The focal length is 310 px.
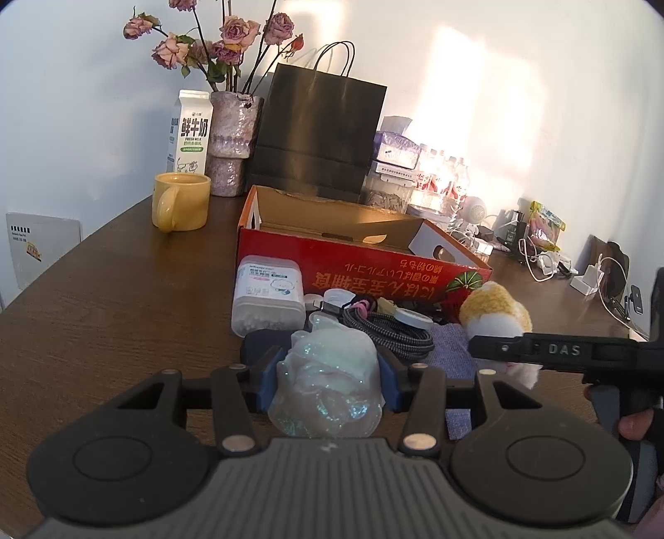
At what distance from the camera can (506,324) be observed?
244mm

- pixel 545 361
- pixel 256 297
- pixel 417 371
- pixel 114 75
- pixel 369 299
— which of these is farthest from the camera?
pixel 114 75

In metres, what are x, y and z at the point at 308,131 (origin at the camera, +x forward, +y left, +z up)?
(0.621, 0.047, 0.316)

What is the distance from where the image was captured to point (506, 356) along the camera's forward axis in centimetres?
18.0

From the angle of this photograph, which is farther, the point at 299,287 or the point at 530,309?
the point at 530,309

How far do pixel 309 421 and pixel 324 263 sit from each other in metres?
0.226

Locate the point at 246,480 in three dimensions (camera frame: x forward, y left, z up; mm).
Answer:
(47, 15, -38)

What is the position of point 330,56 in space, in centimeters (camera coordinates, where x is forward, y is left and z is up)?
(62.8, 0.0, 54.8)

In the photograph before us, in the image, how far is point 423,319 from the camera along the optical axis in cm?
29.4

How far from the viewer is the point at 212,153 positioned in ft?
1.961

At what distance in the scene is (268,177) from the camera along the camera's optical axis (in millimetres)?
652

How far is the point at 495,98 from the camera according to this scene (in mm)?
704

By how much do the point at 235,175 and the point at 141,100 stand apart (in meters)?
0.370

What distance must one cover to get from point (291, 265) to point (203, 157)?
1.393 ft

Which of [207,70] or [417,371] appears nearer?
[417,371]

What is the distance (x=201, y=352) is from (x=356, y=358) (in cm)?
15.8

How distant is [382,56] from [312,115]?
27.6 centimetres

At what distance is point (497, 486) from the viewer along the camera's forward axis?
4.1 centimetres

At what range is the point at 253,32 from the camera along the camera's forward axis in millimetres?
436

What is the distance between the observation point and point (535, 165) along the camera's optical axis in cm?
80.6

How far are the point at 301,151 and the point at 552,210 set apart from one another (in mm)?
892

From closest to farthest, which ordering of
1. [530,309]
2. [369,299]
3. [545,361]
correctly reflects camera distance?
1. [545,361]
2. [369,299]
3. [530,309]

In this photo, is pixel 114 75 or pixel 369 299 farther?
pixel 114 75
